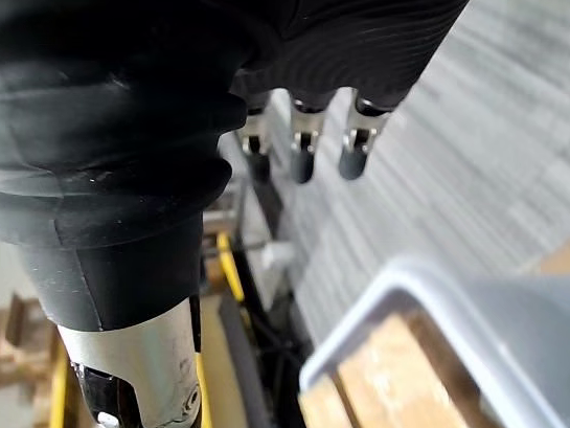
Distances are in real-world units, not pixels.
How far is it from the point at <432, 370> over to the point at <392, 92>? About 27 cm.
How far is it from the point at <439, 114> over to the point at <166, 233>? About 94 cm.
How far is it from the point at <547, 421> over to the point at <374, 219>? About 92 cm.
How much deeper does the point at <374, 219> sit in the image than the point at <392, 92>? About 105 cm.
The point at <439, 114> is further than the point at <166, 233> by how much? About 80 cm.
